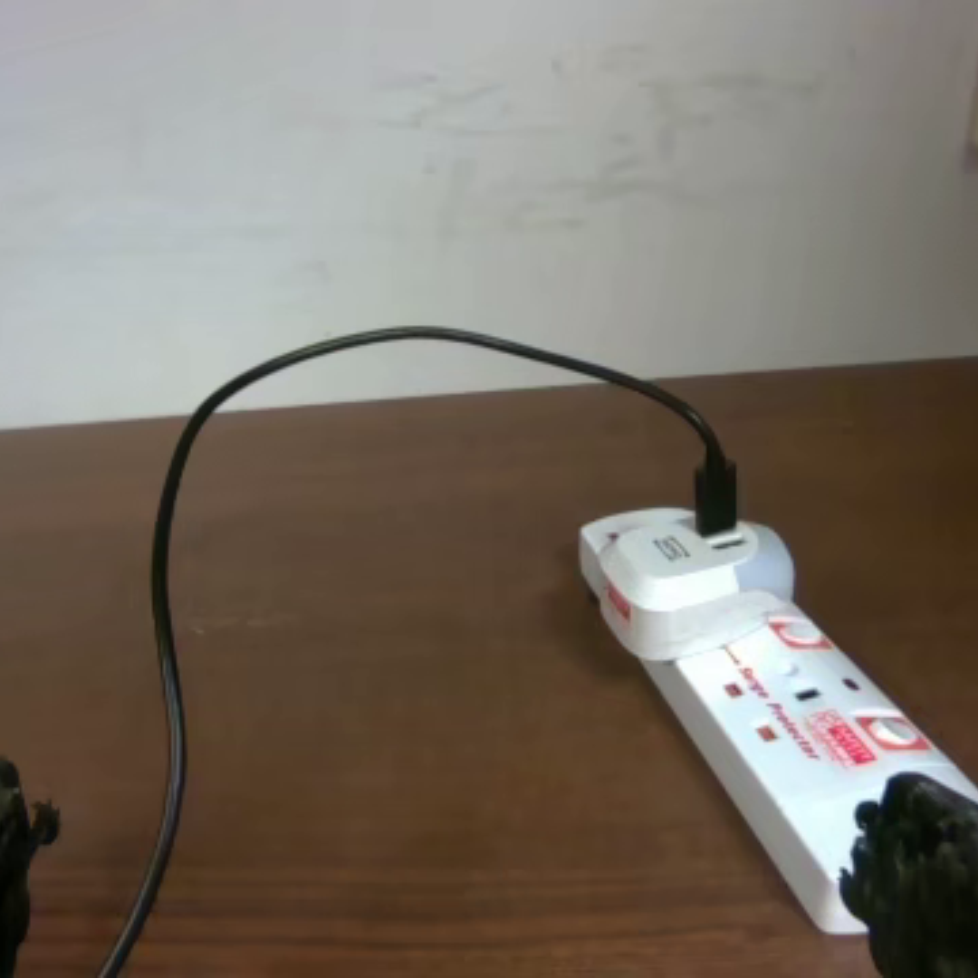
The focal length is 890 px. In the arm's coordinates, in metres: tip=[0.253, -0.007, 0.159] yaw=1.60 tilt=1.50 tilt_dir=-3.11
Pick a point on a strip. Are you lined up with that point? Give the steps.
Strip: pixel (808, 734)
Going straight down, the gripper lands: below the picture
Error right in the picture ≈ 0.100 m
Error up in the picture ≈ 0.147 m
Picture right, in the arm's axes = (cos(yaw), sin(yaw)) = (cos(1.60), sin(1.60)) = (-0.029, 1.000)
Picture up, in the arm's axes = (-sin(yaw), cos(yaw)) = (-1.000, -0.029)
Move = error right × picture right + error up × picture up = 0.100 × (-0.029, 1.000) + 0.147 × (-1.000, -0.029) = (-0.150, 0.096) m
Target = tip + move = (0.253, -0.007) + (-0.150, 0.096) = (0.103, 0.089) m
Length of the move = √((-0.150)² + 0.096²) = 0.178 m
Lined up (within 0.02 m)? 0.178 ≥ 0.02, so no
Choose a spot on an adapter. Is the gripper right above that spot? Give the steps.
Adapter: pixel (688, 555)
Going straight down, the gripper lands: below the picture
Error right in the picture ≈ 0.074 m
Error up in the picture ≈ 0.206 m
Picture right, in the arm's axes = (cos(yaw), sin(yaw)) = (cos(1.60), sin(1.60)) = (-0.029, 1.000)
Picture up, in the arm's axes = (-sin(yaw), cos(yaw)) = (-1.000, -0.029)
Move = error right × picture right + error up × picture up = 0.074 × (-0.029, 1.000) + 0.206 × (-1.000, -0.029) = (-0.208, 0.068) m
Target = tip + move = (0.253, -0.007) + (-0.208, 0.068) = (0.045, 0.061) m
Length of the move = √((-0.208)² + 0.068²) = 0.219 m
Lined up (within 0.02 m)? 0.219 ≥ 0.02, so no
